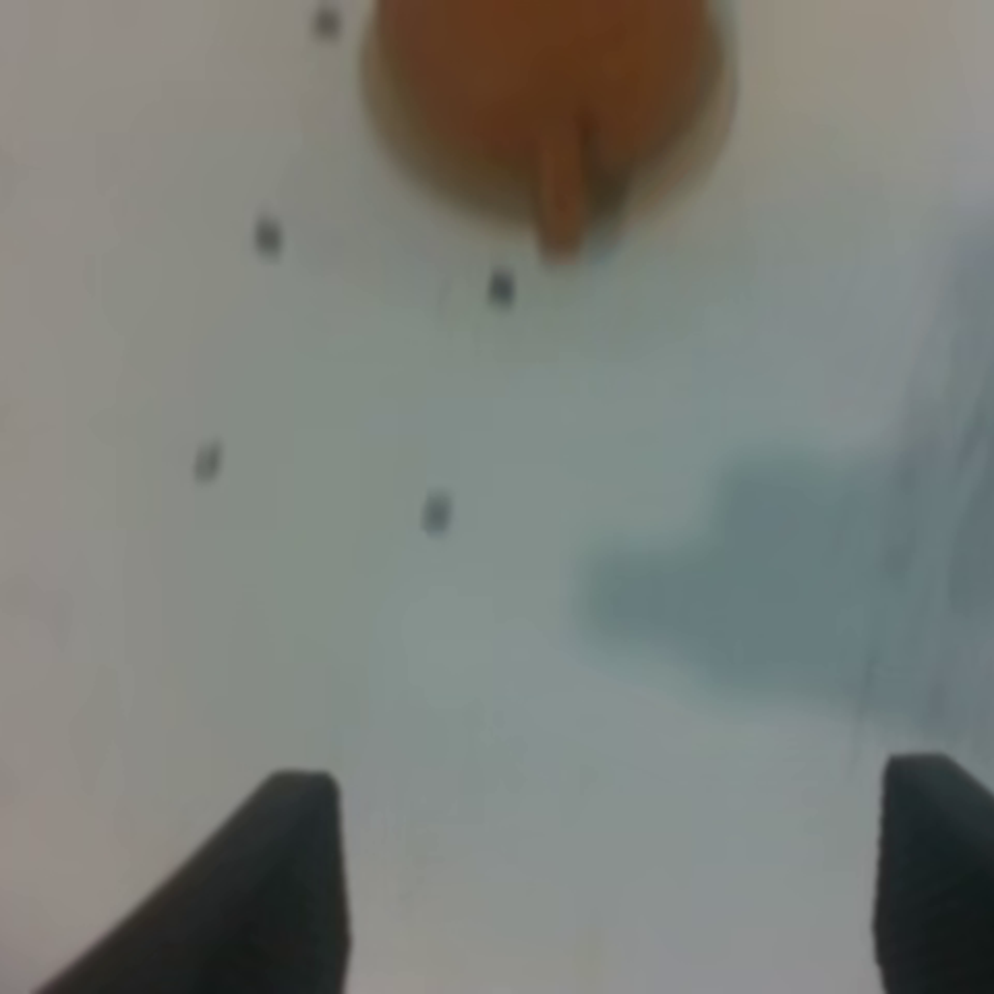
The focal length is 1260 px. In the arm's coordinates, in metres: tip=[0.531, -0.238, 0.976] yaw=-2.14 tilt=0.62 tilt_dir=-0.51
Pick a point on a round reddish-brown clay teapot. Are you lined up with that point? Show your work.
Round reddish-brown clay teapot: at (562, 92)
Spot straight below the gripper: (577, 796)
Gap right in the image ≈ -0.003 m
Gap up in the image ≈ 0.177 m
Image right, in the arm's axes = (cos(yaw), sin(yaw)) = (cos(-2.14), sin(-2.14)) = (-0.539, -0.842)
Image up, in the arm's axes = (-sin(yaw), cos(yaw)) = (0.842, -0.539)
Move = gap right · image right + gap up · image up = -0.003 · (-0.539, -0.842) + 0.177 · (0.842, -0.539) = (0.151, -0.093) m
Goal = tip + move = (0.531, -0.238) + (0.151, -0.093) = (0.682, -0.331) m
Length of the move = √(0.151² + (-0.093)²) = 0.177 m
Lined up (within 0.02 m)? 0.177 ≥ 0.02, so no
